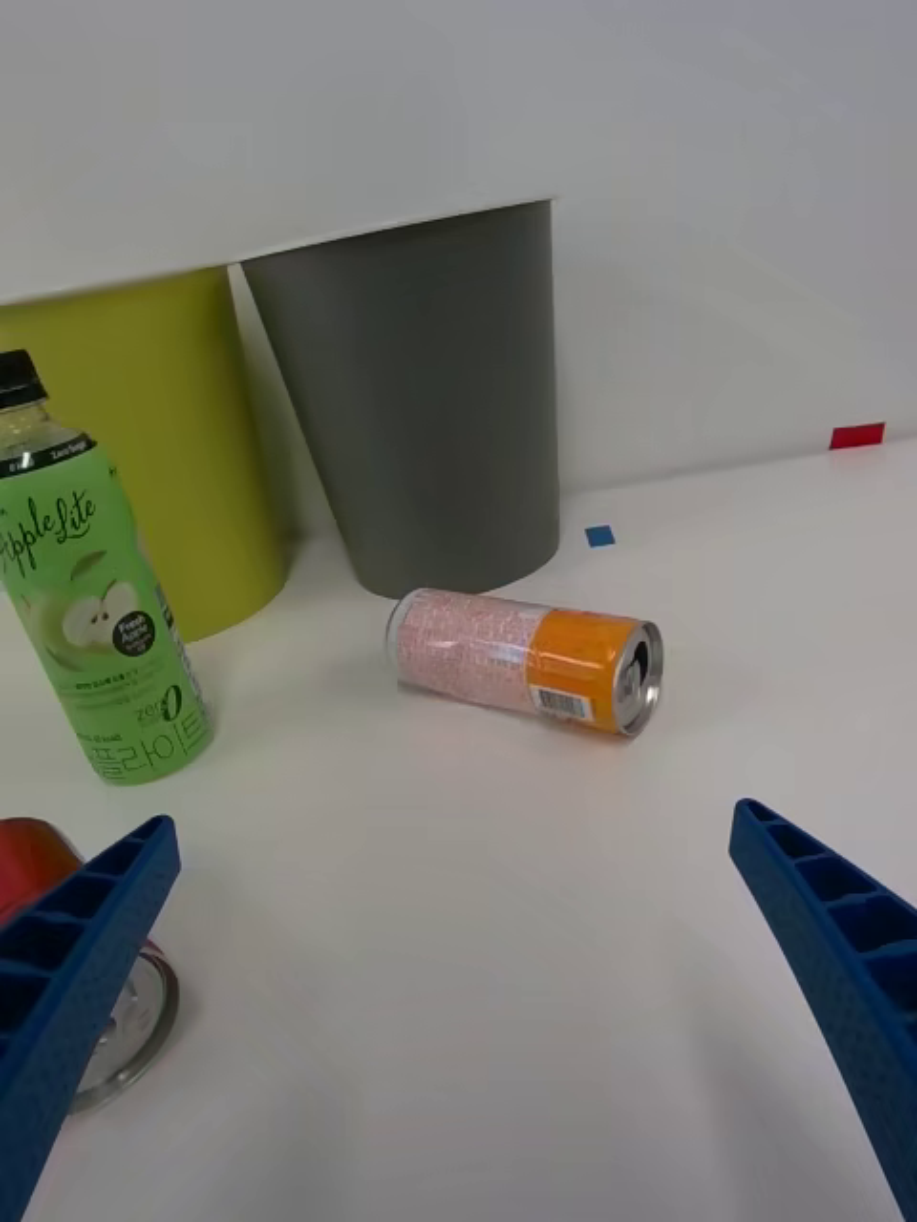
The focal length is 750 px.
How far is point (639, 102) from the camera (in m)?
0.507
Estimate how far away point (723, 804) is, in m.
0.299
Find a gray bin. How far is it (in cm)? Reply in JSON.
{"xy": [425, 396], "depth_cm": 43.6}
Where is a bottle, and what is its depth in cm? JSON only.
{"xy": [71, 554], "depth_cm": 32.3}
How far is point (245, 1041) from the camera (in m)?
0.242
